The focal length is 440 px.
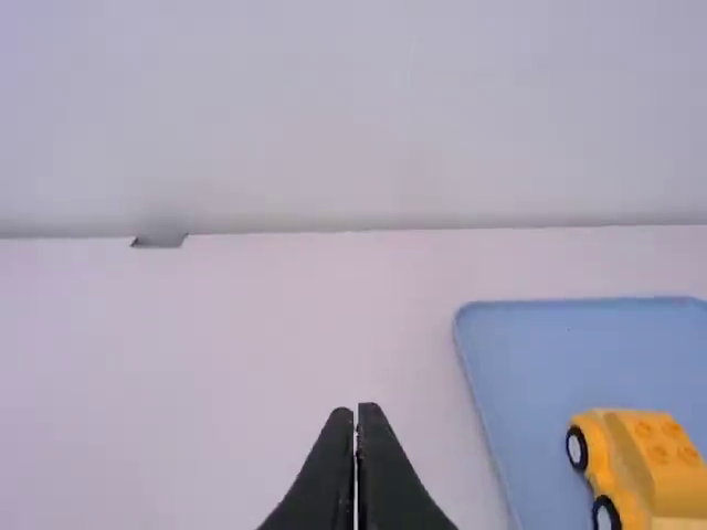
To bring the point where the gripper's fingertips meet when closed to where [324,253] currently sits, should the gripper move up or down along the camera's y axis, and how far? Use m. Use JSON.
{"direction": "up", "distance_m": 0.056}

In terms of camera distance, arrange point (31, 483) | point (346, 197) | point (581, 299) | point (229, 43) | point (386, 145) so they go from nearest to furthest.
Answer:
point (31, 483) → point (581, 299) → point (229, 43) → point (386, 145) → point (346, 197)

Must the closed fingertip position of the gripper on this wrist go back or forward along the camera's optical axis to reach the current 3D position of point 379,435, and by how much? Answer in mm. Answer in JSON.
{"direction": "back", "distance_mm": 19}

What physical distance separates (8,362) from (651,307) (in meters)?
0.625

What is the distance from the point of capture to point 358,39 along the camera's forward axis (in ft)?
1.553

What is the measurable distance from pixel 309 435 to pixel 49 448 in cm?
19.5

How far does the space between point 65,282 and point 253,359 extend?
0.883ft

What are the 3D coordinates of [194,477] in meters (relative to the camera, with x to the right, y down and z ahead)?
(-0.113, 0.146, 0.303)

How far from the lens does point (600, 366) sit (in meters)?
0.377

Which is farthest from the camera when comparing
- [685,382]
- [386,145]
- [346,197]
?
[346,197]

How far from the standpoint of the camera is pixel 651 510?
220 mm

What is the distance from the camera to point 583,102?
0.514 meters

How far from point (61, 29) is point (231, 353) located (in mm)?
398

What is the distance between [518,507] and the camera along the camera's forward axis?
0.917ft

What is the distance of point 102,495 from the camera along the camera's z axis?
29.3 centimetres

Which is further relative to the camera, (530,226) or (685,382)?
(530,226)

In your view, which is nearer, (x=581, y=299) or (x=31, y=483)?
(x=31, y=483)

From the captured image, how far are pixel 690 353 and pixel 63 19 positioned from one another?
0.707 metres

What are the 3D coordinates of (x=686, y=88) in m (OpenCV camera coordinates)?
(0.392, -0.215, 0.508)

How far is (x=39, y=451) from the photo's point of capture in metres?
0.321

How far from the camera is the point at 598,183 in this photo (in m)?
0.574

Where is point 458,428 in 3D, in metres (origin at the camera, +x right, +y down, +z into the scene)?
(0.081, 0.123, 0.334)

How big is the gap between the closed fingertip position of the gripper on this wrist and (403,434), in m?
0.256

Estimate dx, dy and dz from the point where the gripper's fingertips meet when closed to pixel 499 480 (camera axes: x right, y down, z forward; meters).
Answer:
(0.100, 0.112, 0.205)

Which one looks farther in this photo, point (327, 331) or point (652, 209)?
point (652, 209)

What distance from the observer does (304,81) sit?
497 millimetres

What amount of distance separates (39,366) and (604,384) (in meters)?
0.497
